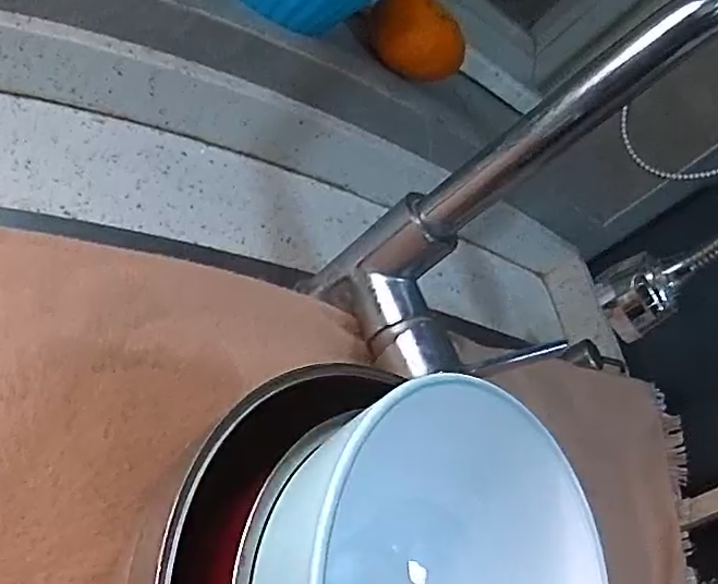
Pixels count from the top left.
Query: What distance is the spot at <496, 538> from the camera at?
(A) 683 millimeters
(B) 85 millimeters
(C) 341 millimeters
(D) 170 millimeters
Result: (D) 170 millimeters
Query: Along the viewing direction, how far away is the spot at <123, 1>?
(A) 197 millimeters
(B) 335 millimeters
Result: (B) 335 millimeters
Query: Tell me which of the spot at <519, 32> and the spot at <25, 170> sits nearer to the lens.
(A) the spot at <519, 32>
(B) the spot at <25, 170>
Result: (B) the spot at <25, 170>
